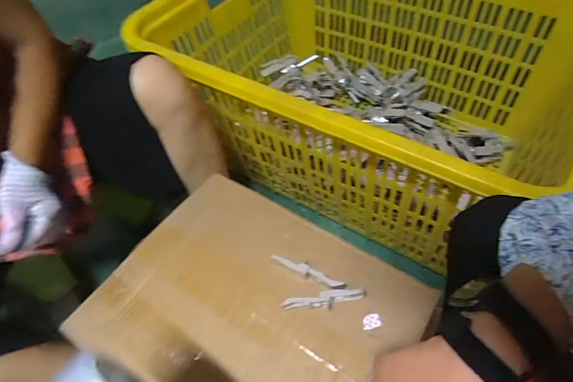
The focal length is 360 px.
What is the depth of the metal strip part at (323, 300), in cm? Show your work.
Endpoints: (280, 305), (365, 293)
Real size ≈ 10.2 cm
Apparent size = √((365 − 280)² + (305 − 293)²) = 86 px
Distance = focal length × real size / apparent size = 360 × 10.2 / 86 = 42.7 cm
